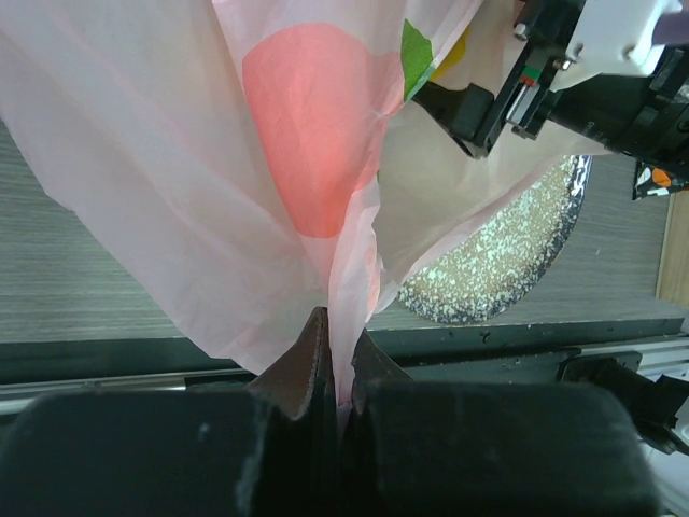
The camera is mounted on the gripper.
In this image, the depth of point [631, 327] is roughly sixty-five centimetres.
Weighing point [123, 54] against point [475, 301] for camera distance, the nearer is point [123, 54].
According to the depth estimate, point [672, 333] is seventy-four centimetres from the camera.
